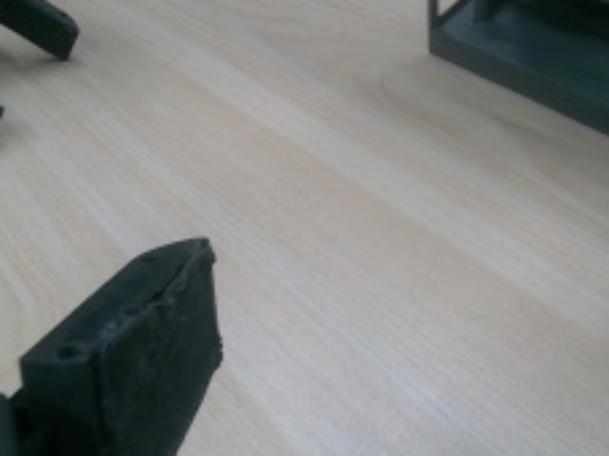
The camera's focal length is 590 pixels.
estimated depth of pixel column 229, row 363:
17.3 cm
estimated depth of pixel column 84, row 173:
25.9 cm
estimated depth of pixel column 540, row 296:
17.0 cm
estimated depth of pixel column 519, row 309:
16.8 cm
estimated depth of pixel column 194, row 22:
36.1 cm
